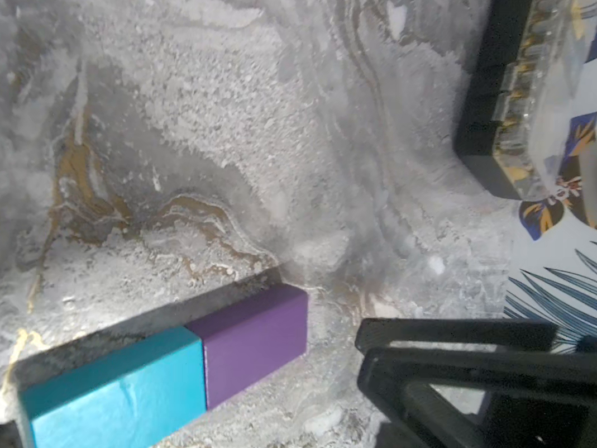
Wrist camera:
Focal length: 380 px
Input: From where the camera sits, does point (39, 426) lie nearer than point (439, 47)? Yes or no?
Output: Yes
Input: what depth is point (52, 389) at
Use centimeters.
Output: About 9.4 cm
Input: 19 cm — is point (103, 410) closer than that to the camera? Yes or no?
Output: Yes
